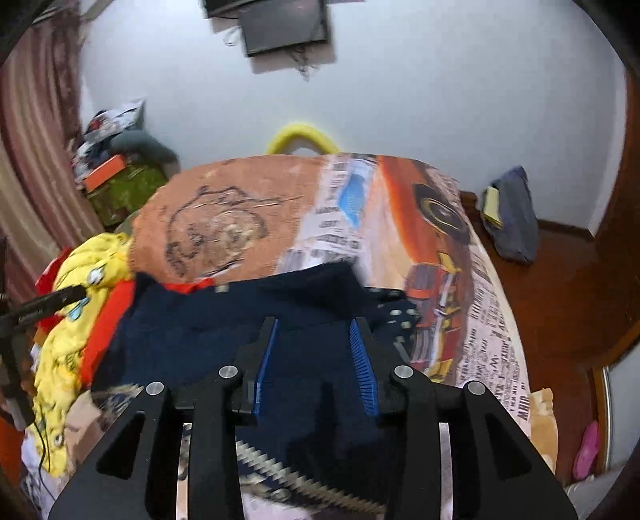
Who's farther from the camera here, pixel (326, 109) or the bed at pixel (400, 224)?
Looks like pixel (326, 109).
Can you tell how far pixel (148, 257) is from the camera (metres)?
About 0.442 m.
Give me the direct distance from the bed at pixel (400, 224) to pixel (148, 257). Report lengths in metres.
They're about 0.506 m apart.
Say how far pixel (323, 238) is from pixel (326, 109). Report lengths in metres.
roughly 0.930 m
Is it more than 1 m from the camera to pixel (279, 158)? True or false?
false
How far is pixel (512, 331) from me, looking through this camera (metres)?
Pixel (512, 331) sits about 0.266 m away.
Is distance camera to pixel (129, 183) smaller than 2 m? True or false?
true
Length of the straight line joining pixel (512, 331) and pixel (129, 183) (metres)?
The distance is about 1.688 m.
